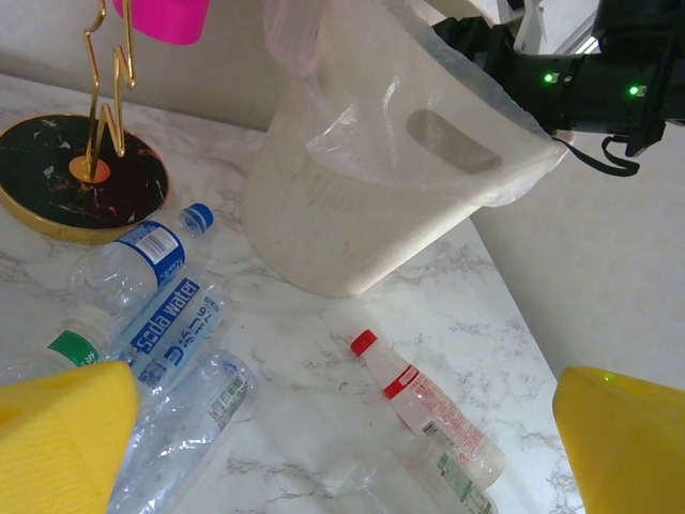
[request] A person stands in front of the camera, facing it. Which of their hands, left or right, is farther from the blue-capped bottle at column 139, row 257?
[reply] Left
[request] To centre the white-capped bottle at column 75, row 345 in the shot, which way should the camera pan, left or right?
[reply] Left
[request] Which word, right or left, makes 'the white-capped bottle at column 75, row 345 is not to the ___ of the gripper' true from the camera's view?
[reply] Right
